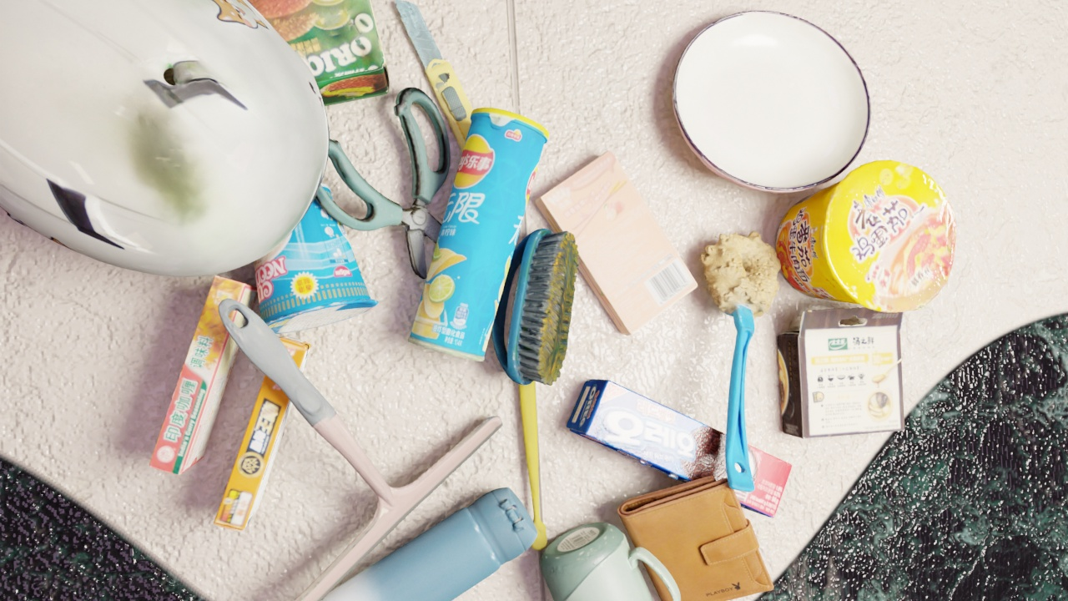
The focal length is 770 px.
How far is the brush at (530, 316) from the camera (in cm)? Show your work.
Edges: (545, 228), (523, 385)
Actual span across the line of sight ~ 14.3 cm
Span in the image = sqrt((545 - 523)**2 + (385 - 228)**2) = 159 px
Distance = focal length * actual span / span in the image = 770 * 14.3 / 159 = 69.3 cm
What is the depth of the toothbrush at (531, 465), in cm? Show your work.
Edges: (526, 384), (539, 550)
Actual span across the line of sight ~ 15.6 cm
Span in the image = sqrt((539 - 526)**2 + (550 - 384)**2) = 167 px
Distance = focal length * actual span / span in the image = 770 * 15.6 / 167 = 71.9 cm
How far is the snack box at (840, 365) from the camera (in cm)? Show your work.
Edges: (839, 308), (839, 435)
Actual span across the line of sight ~ 12.6 cm
Span in the image = 435 - 308 = 127 px
Distance = focal length * actual span / span in the image = 770 * 12.6 / 127 = 76.4 cm
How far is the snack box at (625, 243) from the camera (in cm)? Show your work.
Edges: (572, 174), (661, 312)
Actual span across the line of sight ~ 15.7 cm
Span in the image = sqrt((661 - 572)**2 + (312 - 174)**2) = 164 px
Distance = focal length * actual span / span in the image = 770 * 15.7 / 164 = 73.7 cm
